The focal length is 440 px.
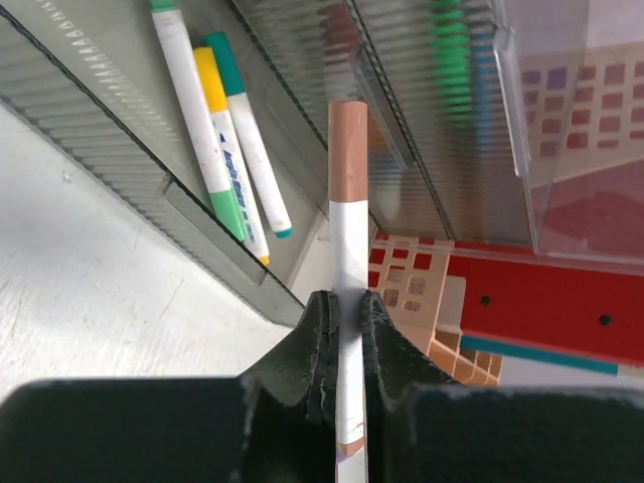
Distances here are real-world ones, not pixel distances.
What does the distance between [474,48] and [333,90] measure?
68 mm

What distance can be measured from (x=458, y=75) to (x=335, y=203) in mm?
74

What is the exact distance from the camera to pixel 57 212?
0.188 meters

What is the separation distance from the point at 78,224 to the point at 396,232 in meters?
0.185

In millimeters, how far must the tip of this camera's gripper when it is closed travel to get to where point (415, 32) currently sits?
98

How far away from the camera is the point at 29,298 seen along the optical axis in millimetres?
182

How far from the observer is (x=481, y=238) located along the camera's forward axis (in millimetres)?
260

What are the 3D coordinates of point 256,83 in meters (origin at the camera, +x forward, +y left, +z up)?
(0.268, 0.038, 0.094)

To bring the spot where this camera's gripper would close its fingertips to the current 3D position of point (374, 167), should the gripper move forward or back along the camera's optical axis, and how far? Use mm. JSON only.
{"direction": "forward", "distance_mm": 90}

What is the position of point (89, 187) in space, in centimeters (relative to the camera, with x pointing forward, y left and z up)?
(19.7, 9.9, 2.3)

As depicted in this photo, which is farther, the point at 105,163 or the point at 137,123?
the point at 137,123

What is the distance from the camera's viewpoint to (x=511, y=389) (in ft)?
0.107

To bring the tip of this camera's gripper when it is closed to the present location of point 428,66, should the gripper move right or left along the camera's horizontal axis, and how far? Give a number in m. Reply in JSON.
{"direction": "right", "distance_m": 0.028}

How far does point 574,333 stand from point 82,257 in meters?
0.316

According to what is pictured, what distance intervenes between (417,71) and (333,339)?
11.6 centimetres

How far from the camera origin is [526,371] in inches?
27.63

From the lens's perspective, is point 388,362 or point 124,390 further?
point 388,362

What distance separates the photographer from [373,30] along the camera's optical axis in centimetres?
15.9

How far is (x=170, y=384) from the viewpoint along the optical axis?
0.116 ft

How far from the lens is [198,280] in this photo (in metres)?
0.252

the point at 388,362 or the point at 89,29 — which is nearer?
the point at 388,362

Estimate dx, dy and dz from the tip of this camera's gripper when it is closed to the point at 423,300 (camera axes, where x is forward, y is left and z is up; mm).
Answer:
(187, -67, -24)

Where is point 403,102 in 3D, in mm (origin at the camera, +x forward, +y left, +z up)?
(184, -35, 58)

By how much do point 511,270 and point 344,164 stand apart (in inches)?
10.13

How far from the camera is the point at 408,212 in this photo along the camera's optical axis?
0.266m

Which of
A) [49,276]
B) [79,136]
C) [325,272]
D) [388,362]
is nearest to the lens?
[388,362]

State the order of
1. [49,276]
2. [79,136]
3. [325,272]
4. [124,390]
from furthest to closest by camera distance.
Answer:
[325,272], [49,276], [79,136], [124,390]
